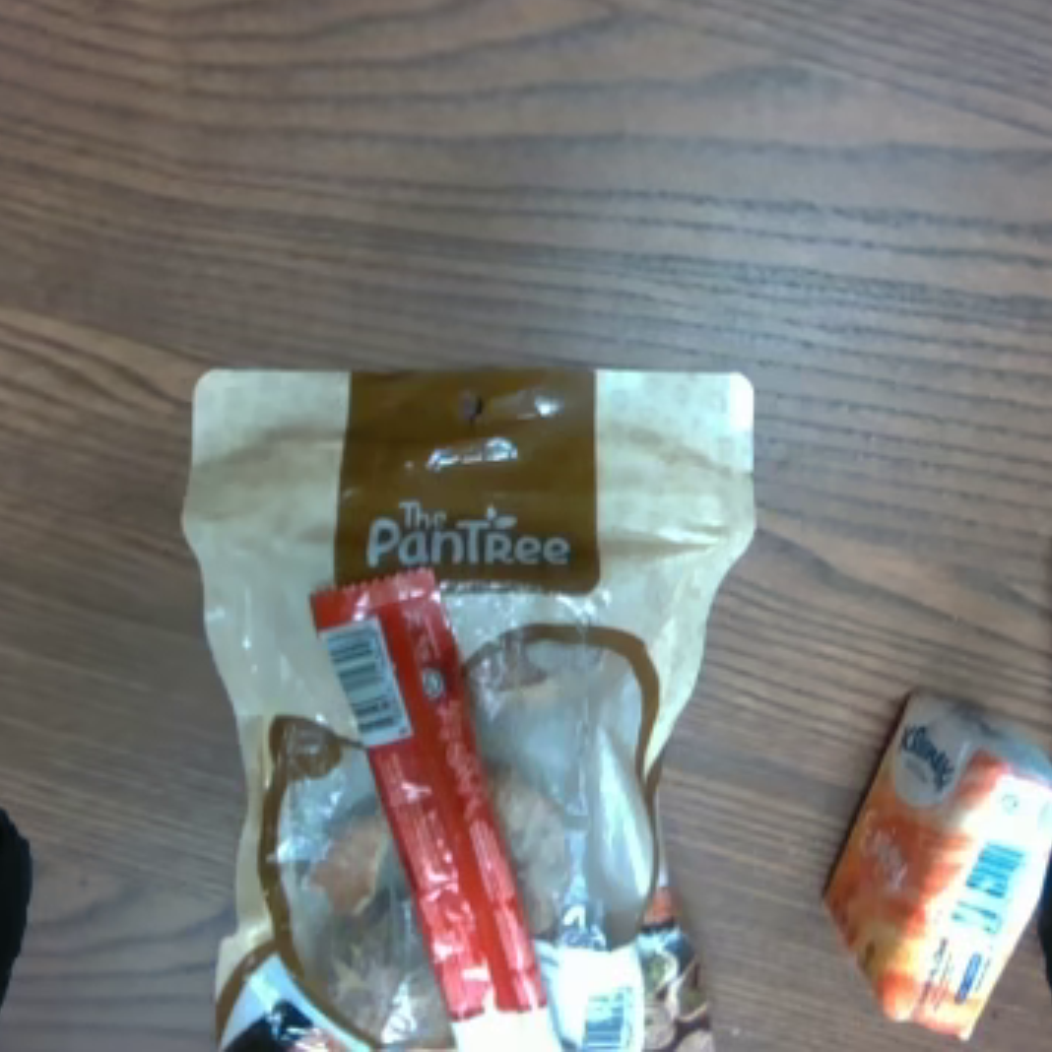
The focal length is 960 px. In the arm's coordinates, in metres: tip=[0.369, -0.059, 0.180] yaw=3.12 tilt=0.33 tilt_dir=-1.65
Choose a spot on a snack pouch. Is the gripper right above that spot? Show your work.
Snack pouch: at (456, 474)
Where the gripper would land: (505, 571)
Offset right in the picture ≈ -0.014 m
Offset up in the picture ≈ 0.025 m
Picture right, in the arm's axes = (cos(yaw), sin(yaw)) = (cos(3.12), sin(3.12)) = (-1.000, 0.022)
Picture up, in the arm's axes = (-sin(yaw), cos(yaw)) = (-0.022, -1.000)
Move = offset right · picture right + offset up · picture up = -0.014 · (-1.000, 0.022) + 0.025 · (-0.022, -1.000) = (0.013, -0.025) m
New position = tip + move = (0.369, -0.059) + (0.013, -0.025) = (0.382, -0.084) m
Distance to move = √(0.013² + (-0.025)²) = 0.028 m
Lined up (within 0.02 m)? 0.028 ≥ 0.02, so no
